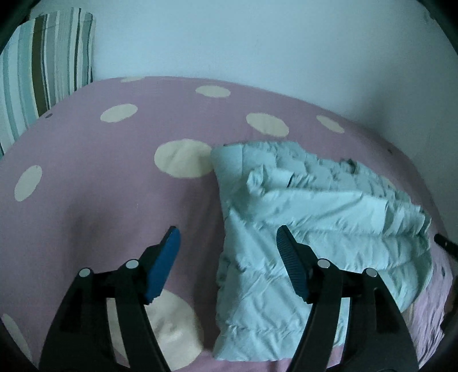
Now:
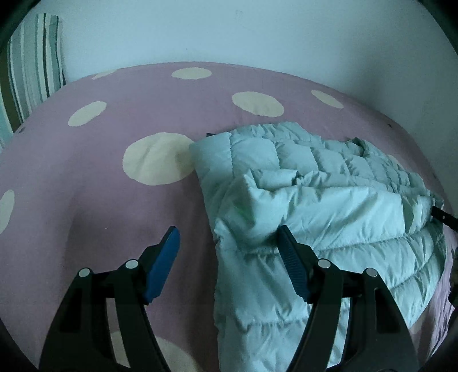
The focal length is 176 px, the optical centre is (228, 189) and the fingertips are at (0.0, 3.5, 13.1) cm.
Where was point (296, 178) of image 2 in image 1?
[292, 177]
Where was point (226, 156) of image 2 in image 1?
[238, 161]
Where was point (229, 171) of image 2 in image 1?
[239, 172]
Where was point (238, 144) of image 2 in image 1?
[248, 153]
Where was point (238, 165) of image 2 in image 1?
[246, 168]
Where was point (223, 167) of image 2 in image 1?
[236, 168]
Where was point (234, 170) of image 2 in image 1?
[243, 170]
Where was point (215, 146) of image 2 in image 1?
[230, 153]
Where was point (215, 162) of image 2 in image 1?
[230, 164]
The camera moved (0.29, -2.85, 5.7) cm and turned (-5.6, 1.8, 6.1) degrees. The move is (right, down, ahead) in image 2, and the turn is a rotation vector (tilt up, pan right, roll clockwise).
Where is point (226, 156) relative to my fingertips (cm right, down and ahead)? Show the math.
Match in image 1: (238, 161)
Lens distortion: small
Without the rotation = (238, 161) rotated by (5.6, -1.8, -6.1) degrees = (229, 142)
Parallax in y = 142 - 156 = -14 px
Pixels from centre = 142 - 189 = -47 px
Depth = (focal length * move down - pixels from centre * move ahead) / parallax = (176 * (-2.85) - (-47) * 5.7) / (-14) = (-501.6 - (-267.9)) / (-14) = -233.7 / (-14) = 16.7 cm
Right of the camera = (x - centre x) * depth / focal length = (226 - 228) * 16.7 / 176 = -0.2 cm
Down from the camera = (y - centre y) * depth / focal length = (156 - 189) * 16.7 / 176 = -3.1 cm
Offset = (right, down, depth) - fingertips = (-0.2, -3.1, 16.7) - (0.0, 3.5, 13.1) = (-0.2, -6.6, 3.6) cm
Between the fingers? no
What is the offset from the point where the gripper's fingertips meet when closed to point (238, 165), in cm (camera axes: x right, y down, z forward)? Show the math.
Match in image 1: (246, 168)
Lens distortion: small
Without the rotation = (246, 168) rotated by (5.6, -1.8, -6.1) degrees = (237, 149)
Parallax in y = 149 - 165 = -16 px
Pixels from centre = 149 - 189 = -40 px
Depth = (focal length * move down - pixels from centre * move ahead) / parallax = (176 * (-2.85) - (-40) * 5.7) / (-16) = (-501.6 - (-228)) / (-16) = -273.6 / (-16) = 17.1 cm
Right of the camera = (x - centre x) * depth / focal length = (238 - 228) * 17.1 / 176 = 1.0 cm
Down from the camera = (y - centre y) * depth / focal length = (165 - 189) * 17.1 / 176 = -2.3 cm
Offset = (right, down, depth) - fingertips = (1.0, -2.3, 17.1) - (0.0, 3.5, 13.1) = (1.0, -5.8, 4.0) cm
Between the fingers? no
